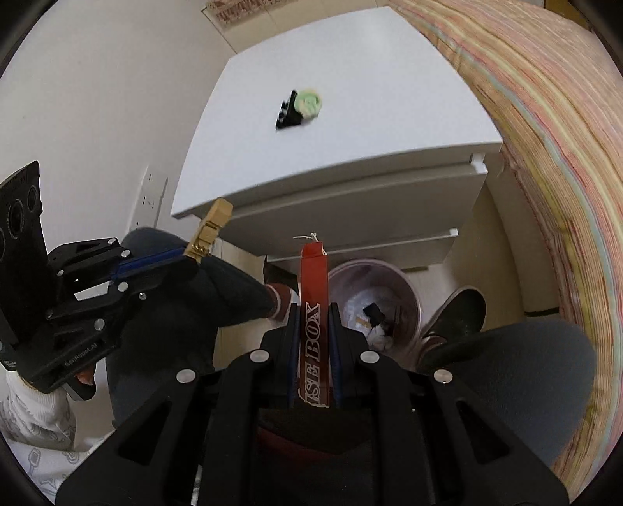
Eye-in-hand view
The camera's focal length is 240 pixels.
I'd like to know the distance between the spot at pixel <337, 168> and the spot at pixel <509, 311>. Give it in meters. around 0.562 m
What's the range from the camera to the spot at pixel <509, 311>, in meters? around 0.422 m
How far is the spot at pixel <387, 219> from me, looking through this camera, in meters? around 0.282 m
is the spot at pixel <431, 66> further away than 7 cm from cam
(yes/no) yes
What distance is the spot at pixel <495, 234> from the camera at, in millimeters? around 485 mm
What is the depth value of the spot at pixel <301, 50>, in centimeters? around 26.0 cm
